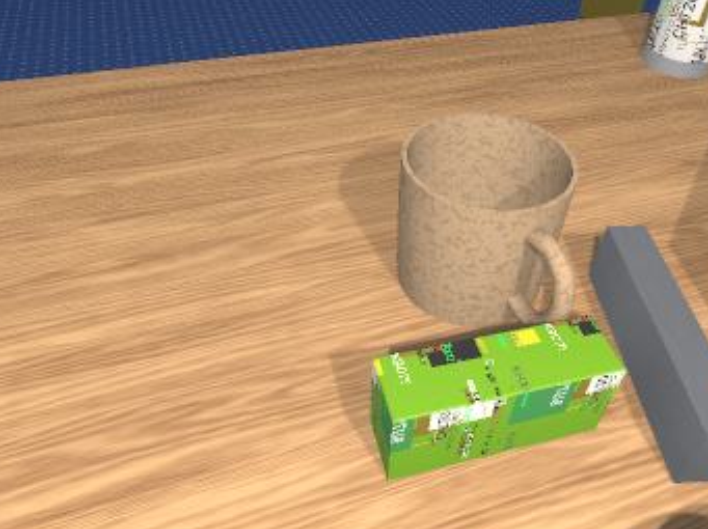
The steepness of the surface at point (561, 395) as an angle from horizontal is 89°.
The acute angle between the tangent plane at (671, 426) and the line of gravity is 0°.
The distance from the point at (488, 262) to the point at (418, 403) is 86 millimetres.
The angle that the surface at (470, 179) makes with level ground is 89°.
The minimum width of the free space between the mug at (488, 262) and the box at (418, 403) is 5 millimetres.
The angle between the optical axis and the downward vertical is 46°.
